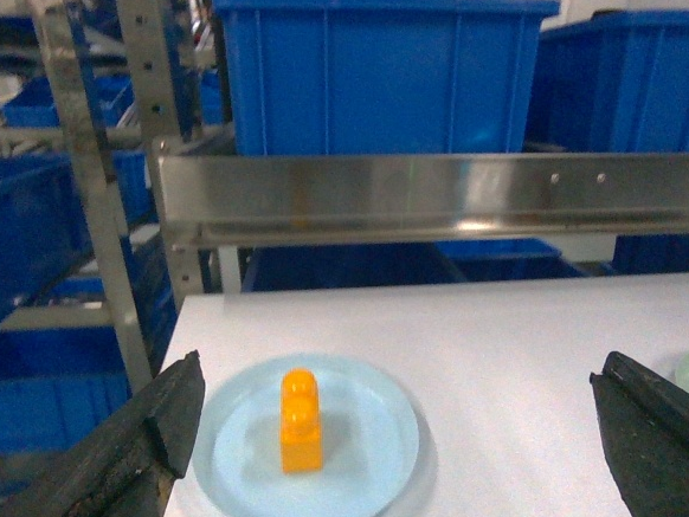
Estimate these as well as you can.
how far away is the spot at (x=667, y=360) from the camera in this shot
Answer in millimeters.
489 mm
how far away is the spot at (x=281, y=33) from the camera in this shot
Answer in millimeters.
473 mm
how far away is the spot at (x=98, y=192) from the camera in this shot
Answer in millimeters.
621 mm
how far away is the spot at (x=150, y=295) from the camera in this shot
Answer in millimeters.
756 mm
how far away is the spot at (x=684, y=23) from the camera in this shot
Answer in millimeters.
497 mm
